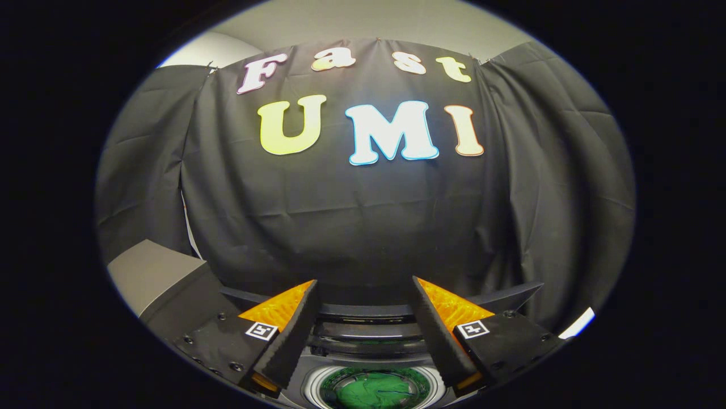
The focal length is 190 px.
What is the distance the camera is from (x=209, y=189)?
637mm

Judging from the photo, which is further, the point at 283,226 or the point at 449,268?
the point at 449,268

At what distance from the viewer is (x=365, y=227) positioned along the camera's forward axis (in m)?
0.745

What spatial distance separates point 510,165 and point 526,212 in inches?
9.75

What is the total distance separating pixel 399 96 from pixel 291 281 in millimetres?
1107

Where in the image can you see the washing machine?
(315, 386)

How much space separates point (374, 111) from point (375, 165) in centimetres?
27.3

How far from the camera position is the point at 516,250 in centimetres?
61.7

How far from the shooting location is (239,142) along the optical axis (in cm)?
65.1

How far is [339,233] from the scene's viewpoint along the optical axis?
0.747 meters

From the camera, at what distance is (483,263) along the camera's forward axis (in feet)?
2.769

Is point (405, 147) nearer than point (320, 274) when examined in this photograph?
Yes

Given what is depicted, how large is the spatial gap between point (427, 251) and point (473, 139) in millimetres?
644

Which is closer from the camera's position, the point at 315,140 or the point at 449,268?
the point at 315,140

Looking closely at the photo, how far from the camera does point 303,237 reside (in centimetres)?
74.7

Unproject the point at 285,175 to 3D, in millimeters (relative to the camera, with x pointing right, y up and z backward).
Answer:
(-344, 178, -711)

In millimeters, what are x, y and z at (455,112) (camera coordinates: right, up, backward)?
(418, 542, -691)

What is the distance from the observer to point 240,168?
0.674 m
